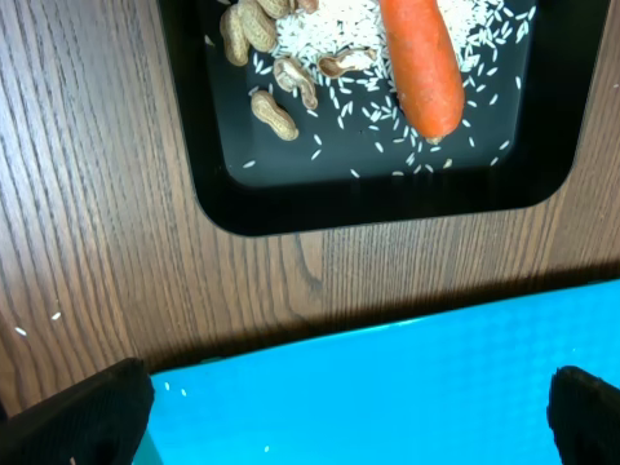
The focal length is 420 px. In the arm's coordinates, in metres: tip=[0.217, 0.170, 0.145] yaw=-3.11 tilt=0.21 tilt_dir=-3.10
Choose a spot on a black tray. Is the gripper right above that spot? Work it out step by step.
Black tray: pixel (308, 199)
Where the gripper would land: (292, 176)
Offset right in the image ≈ 0.007 m
Offset up in the image ≈ -0.011 m
Image right, in the arm's axes = (cos(yaw), sin(yaw)) = (cos(-3.11), sin(-3.11)) = (-1.000, -0.032)
Image up, in the arm's axes = (-sin(yaw), cos(yaw)) = (0.032, -1.000)
Move = offset right × image right + offset up × image up = 0.007 × (-1.000, -0.032) + (-0.011) × (0.032, -1.000) = (-0.007, 0.011) m
New position = tip + move = (0.217, 0.170) + (-0.007, 0.011) = (0.210, 0.181) m
Distance to move = √((-0.007)² + 0.011²) = 0.013 m
Lined up (within 0.02 m)? 0.013 < 0.02, so yes
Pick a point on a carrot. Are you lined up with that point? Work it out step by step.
Carrot: pixel (423, 56)
Where the gripper would land: (292, 176)
Offset right in the image ≈ 0.058 m
Offset up in the image ≈ 0.062 m
Image right, in the arm's axes = (cos(yaw), sin(yaw)) = (cos(-3.11), sin(-3.11)) = (-1.000, -0.032)
Image up, in the arm's axes = (-sin(yaw), cos(yaw)) = (0.032, -1.000)
Move = offset right × image right + offset up × image up = 0.058 × (-1.000, -0.032) + 0.062 × (0.032, -1.000) = (-0.056, -0.064) m
New position = tip + move = (0.217, 0.170) + (-0.056, -0.064) = (0.161, 0.106) m
Distance to move = √((-0.056)² + (-0.064)²) = 0.085 m
Lined up (within 0.02 m)? 0.085 ≥ 0.02, so no
